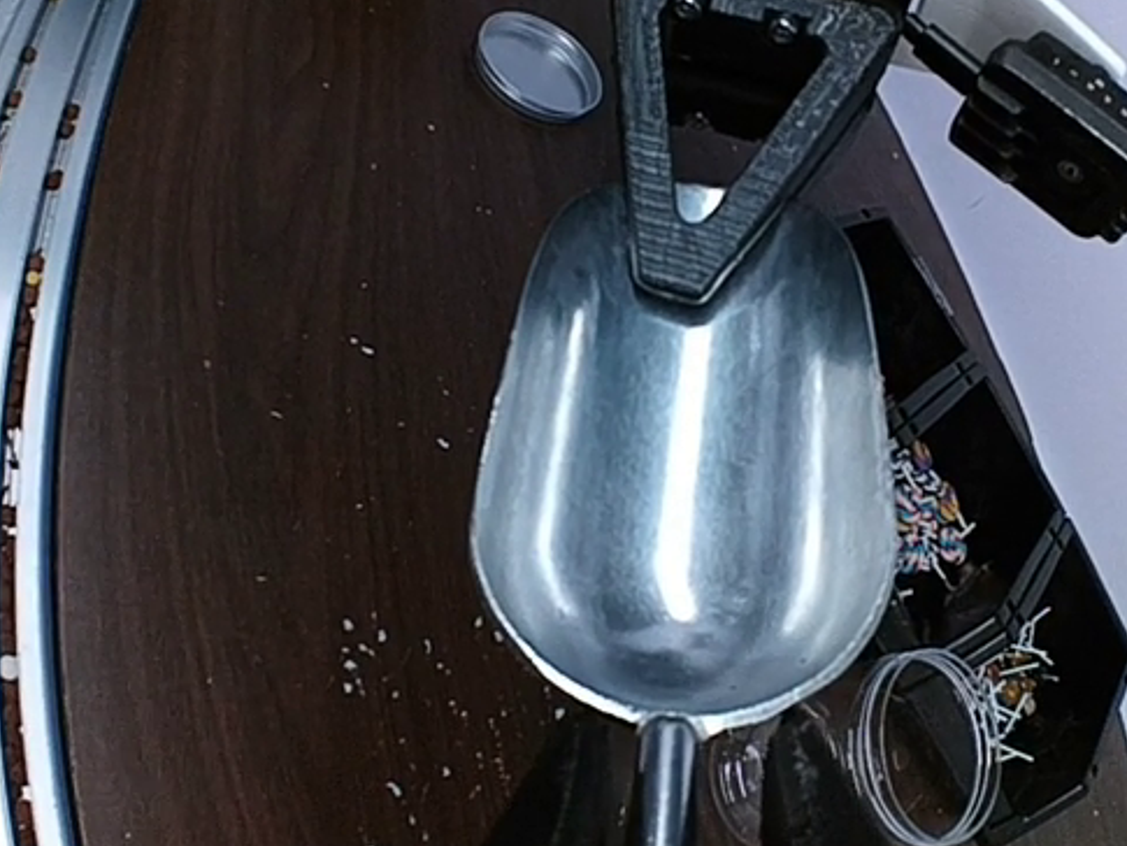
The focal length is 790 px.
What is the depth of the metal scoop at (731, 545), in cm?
11.1
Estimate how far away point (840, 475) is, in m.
0.116
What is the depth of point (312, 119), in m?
0.353
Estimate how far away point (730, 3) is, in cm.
15.8
